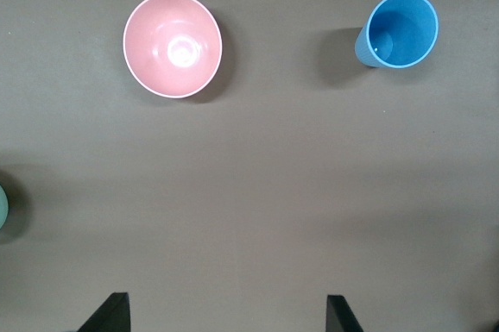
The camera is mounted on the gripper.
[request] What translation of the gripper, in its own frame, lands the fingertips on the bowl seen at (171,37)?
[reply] Move 0.108 metres left, 0.233 metres up and 0.360 metres forward.
